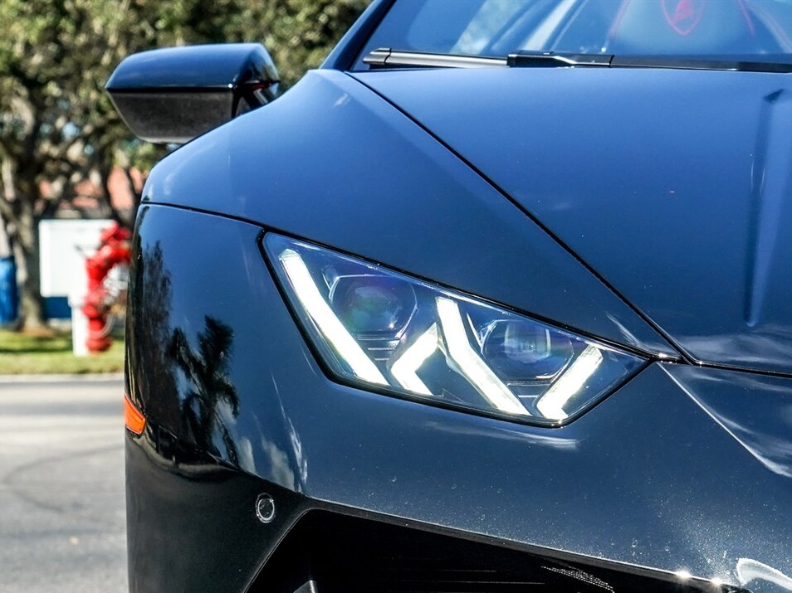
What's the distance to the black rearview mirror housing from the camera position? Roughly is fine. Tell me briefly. Close to 11ft.
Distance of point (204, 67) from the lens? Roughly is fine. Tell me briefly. The depth is 11ft.
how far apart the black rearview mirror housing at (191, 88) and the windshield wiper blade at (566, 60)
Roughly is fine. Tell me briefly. Somewhere around 2ft.
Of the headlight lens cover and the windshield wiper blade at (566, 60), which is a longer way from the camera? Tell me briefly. That would be the windshield wiper blade.
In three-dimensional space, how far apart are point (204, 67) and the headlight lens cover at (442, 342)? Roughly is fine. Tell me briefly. Just about 4ft.
